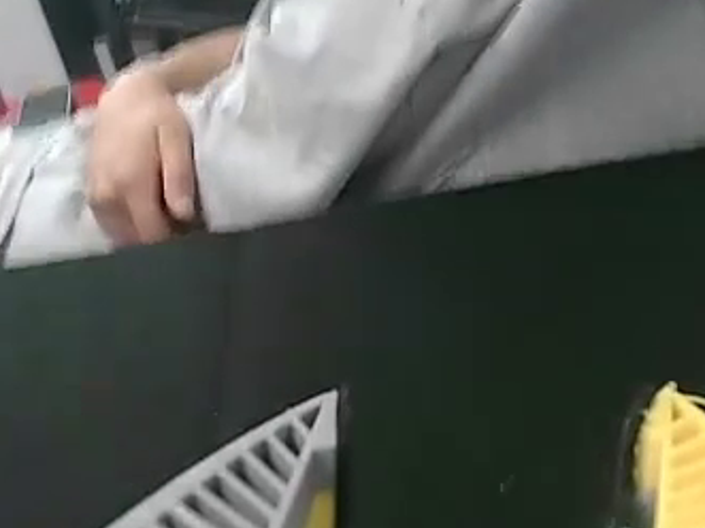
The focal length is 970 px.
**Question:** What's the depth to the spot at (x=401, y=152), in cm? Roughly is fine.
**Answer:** Maybe 59 cm.

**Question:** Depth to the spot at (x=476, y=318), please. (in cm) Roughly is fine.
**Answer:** That's 44 cm.

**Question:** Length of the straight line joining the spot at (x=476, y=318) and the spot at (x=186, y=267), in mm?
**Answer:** Around 163 mm, point to point.

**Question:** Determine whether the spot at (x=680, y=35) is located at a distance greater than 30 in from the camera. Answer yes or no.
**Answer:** No

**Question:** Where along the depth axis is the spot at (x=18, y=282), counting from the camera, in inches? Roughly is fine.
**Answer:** It's roughly 21 in from the lens.

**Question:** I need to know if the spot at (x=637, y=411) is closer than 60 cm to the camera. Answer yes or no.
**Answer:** Yes

